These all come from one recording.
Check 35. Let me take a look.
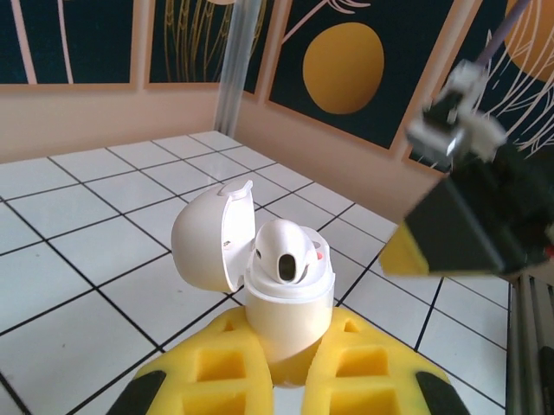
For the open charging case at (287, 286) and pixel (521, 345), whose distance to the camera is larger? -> Pixel (521, 345).
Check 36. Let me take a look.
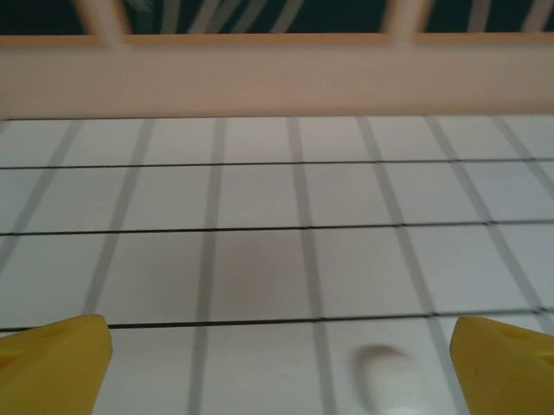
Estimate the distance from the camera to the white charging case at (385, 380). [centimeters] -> 26.3 centimeters.
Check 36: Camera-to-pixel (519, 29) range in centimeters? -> 42.3 centimeters.
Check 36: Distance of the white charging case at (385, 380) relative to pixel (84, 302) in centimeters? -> 26.3 centimeters.
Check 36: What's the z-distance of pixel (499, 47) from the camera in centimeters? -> 43.8 centimeters.
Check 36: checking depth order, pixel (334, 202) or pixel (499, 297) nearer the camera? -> Pixel (499, 297).
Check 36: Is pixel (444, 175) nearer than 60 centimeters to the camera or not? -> Yes.
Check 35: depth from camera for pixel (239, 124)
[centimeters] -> 88.0 centimeters.
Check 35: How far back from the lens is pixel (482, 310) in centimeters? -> 49.3 centimeters.
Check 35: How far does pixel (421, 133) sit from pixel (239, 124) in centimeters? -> 68.4 centimeters.
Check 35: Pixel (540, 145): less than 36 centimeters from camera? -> No.
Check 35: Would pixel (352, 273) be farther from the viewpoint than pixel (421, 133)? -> Yes.
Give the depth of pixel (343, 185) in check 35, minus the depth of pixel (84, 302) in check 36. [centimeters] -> 47.1 centimeters.
